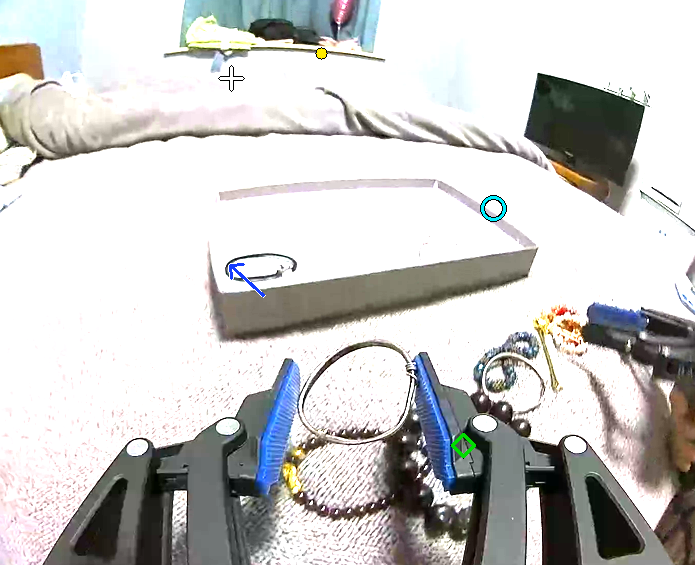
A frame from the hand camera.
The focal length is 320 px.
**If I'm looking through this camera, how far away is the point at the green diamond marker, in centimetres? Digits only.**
7.0

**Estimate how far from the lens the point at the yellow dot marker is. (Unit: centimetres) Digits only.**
186.0

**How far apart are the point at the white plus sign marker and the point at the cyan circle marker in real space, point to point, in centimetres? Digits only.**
111.2

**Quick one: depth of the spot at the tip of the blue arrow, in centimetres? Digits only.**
25.9

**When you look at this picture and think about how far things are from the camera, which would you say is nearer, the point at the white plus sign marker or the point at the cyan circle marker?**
point at the cyan circle marker

